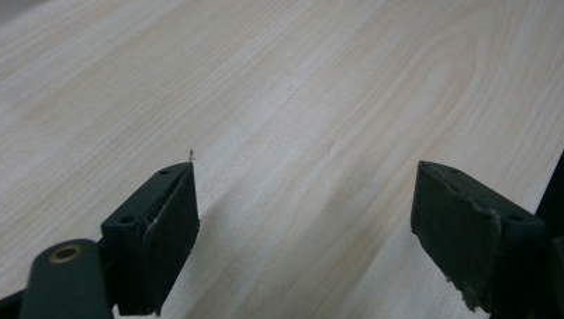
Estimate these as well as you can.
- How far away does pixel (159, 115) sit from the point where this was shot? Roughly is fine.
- ~13 cm
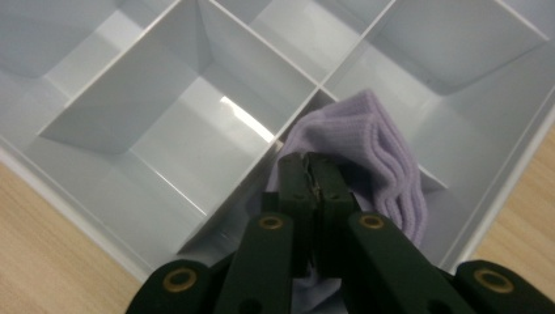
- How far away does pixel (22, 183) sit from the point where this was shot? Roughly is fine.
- ~15 cm
